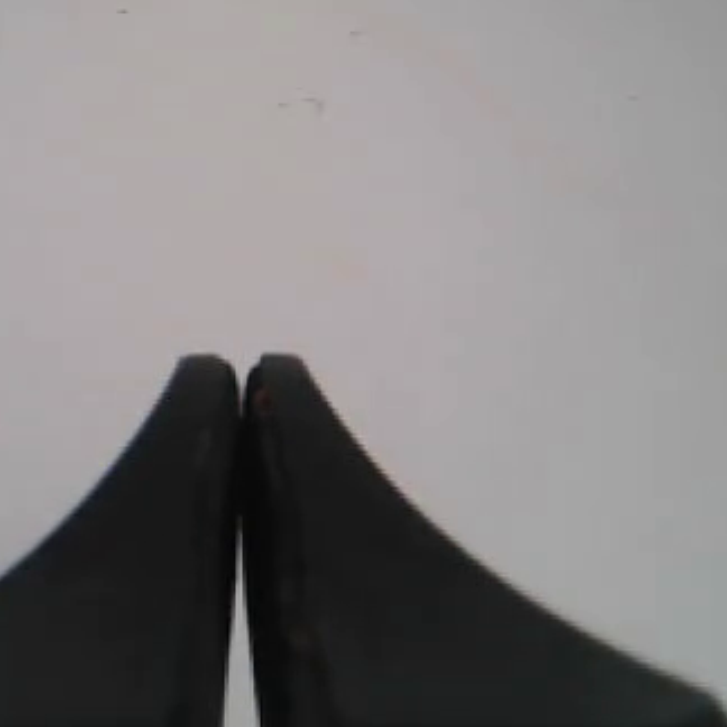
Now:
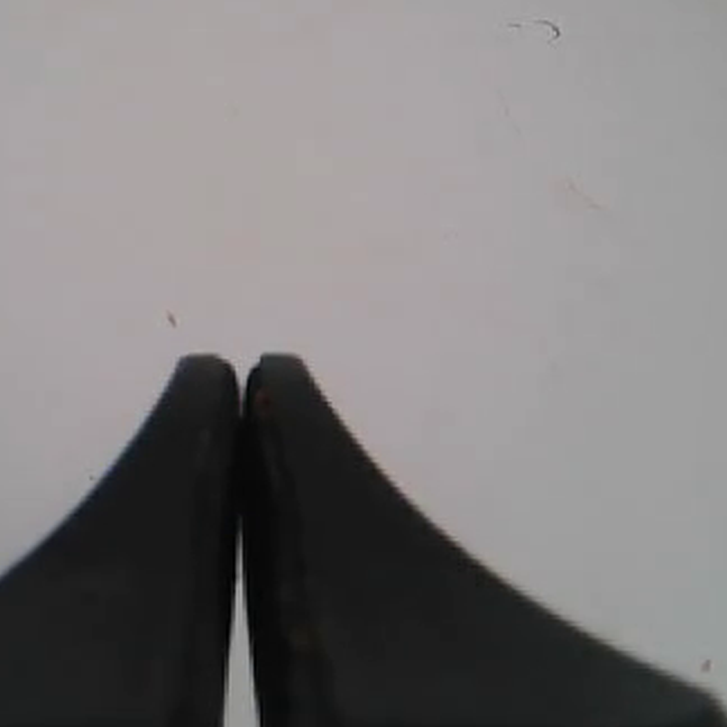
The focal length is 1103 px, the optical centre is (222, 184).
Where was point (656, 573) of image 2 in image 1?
hidden
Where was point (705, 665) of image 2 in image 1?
hidden
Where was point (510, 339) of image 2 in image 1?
hidden
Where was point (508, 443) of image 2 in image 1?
hidden
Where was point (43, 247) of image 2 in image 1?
out of view
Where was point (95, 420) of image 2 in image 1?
out of view
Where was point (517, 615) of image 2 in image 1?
on the gripper
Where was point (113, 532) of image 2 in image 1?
on the gripper
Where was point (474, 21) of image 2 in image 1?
[253, 107]
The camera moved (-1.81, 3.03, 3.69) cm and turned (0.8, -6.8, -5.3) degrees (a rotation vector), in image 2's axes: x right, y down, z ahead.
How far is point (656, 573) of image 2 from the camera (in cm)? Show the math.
In image 1: hidden, so can't triangulate
Depth ≈ 19.8 cm
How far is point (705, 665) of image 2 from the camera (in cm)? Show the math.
In image 1: hidden, so can't triangulate
Depth ≈ 18.6 cm
